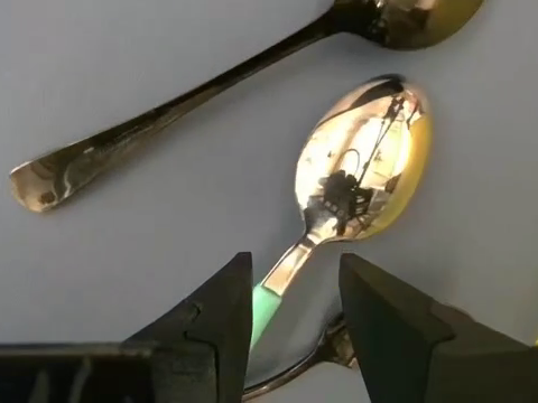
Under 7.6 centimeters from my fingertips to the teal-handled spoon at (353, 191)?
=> Yes.
